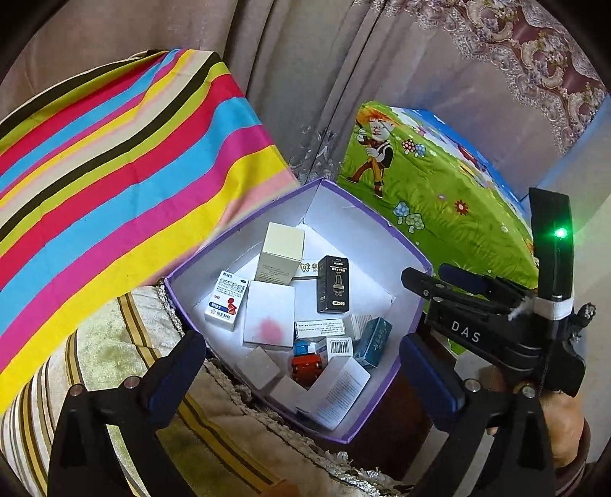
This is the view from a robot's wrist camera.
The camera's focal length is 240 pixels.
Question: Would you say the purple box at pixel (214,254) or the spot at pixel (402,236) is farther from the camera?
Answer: The spot at pixel (402,236)

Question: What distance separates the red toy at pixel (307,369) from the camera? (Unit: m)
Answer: About 0.274 m

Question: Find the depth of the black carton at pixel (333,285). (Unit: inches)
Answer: About 13.6 in

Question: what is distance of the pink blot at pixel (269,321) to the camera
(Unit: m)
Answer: About 0.301 m

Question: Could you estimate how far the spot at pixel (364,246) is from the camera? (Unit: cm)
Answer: About 41.0 cm

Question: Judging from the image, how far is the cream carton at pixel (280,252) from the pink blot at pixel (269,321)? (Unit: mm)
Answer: About 92 mm

